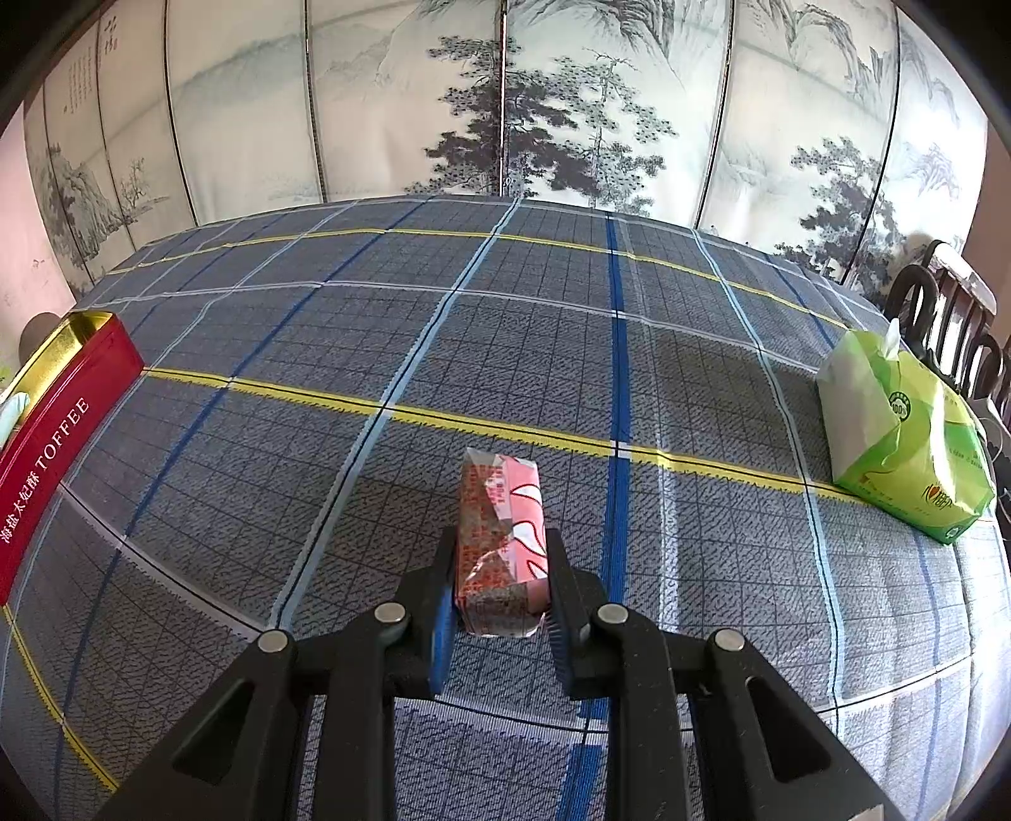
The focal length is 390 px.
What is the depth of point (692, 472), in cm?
15.0
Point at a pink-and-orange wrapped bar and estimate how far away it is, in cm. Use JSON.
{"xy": [503, 531], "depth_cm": 10.1}
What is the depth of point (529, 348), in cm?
20.0
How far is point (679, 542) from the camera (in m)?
0.130
